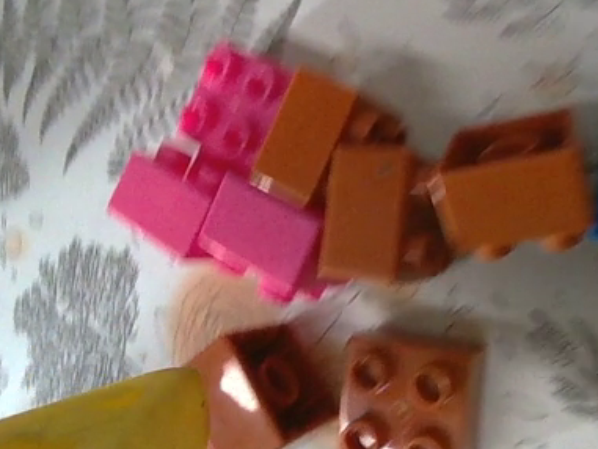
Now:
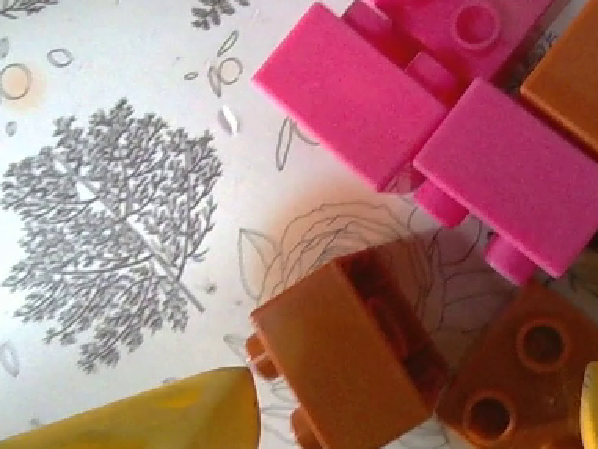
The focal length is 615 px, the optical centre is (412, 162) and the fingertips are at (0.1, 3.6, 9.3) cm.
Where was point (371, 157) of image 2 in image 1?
[177, 240]
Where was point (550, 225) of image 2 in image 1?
[279, 257]
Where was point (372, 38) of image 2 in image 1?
[170, 165]
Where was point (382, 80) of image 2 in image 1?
[174, 191]
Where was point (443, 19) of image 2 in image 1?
[219, 139]
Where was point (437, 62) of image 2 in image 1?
[210, 168]
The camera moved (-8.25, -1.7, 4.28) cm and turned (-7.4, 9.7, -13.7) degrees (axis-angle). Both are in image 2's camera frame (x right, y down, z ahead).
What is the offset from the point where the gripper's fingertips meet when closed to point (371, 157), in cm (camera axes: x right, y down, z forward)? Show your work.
Same point in image 1: (177, 240)
Lens distortion: small
With the camera's turn undone = (177, 240) rotated by (7.4, -9.7, 13.7) degrees = (46, 88)
Parallax in x = 46 - 371 = -325 px
Pixels from centre = 46 - 412 = -366 px
Depth = (focal length · move right - pixels from centre · move ahead) / parallax = (615 · (-8.25) - (-366) · 4.28) / (-325) = (-5073.75 - (-1566.48)) / (-325) = -3507.27 / (-325) = 10.8 cm
Right of the camera = (x - centre x) · depth / focal length = (371 - 412) · 10.8 / 615 = -0.7 cm
Down from the camera = (y - centre y) · depth / focal length = (157 - 162) · 10.8 / 615 = -0.1 cm
Offset = (right, down, depth) - fingertips = (-0.7, -0.1, 10.8) - (0.1, 3.6, 9.3) = (-0.8, -3.7, 1.5) cm
Would closing now pinch that exact spot? no
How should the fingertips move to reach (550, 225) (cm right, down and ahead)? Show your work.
Same point in image 1: (279, 257)
Lens distortion: small
With the camera's turn undone = (279, 257) rotated by (7.4, -9.7, 13.7) degrees = (157, 132)
Parallax in x = 157 - 550 = -393 px
Pixels from centre = 157 - 412 = -255 px
Depth = (focal length · move right - pixels from centre · move ahead) / parallax = (615 · (-8.25) - (-255) · 4.28) / (-393) = (-5073.75 - (-1091.4)) / (-393) = -3982.35 / (-393) = 10.1 cm
Right of the camera = (x - centre x) · depth / focal length = (550 - 412) · 10.1 / 615 = 2.3 cm
Down from the camera = (y - centre y) · depth / focal length = (225 - 162) · 10.1 / 615 = 1.0 cm
Offset = (right, down, depth) - fingertips = (2.3, 1.0, 10.1) - (0.1, 3.6, 9.3) = (2.2, -2.6, 0.8) cm
Would closing now pinch that exact spot? no
